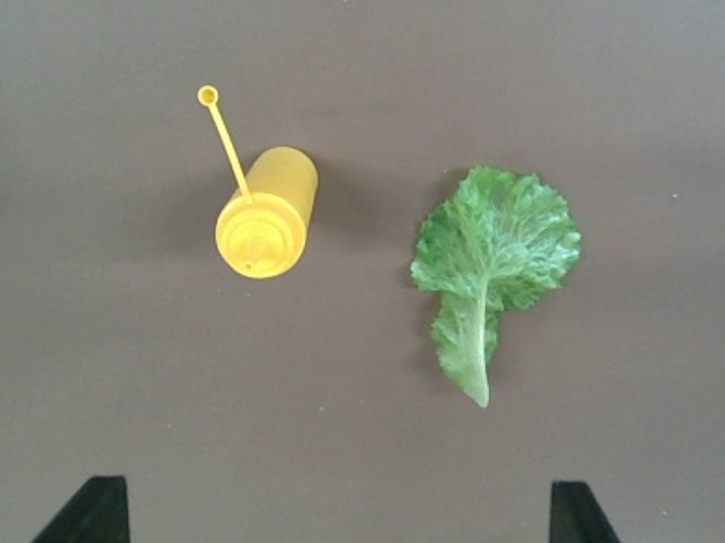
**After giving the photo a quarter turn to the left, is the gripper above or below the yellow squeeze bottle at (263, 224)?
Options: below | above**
above

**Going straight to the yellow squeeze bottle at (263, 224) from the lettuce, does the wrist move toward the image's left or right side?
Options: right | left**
left

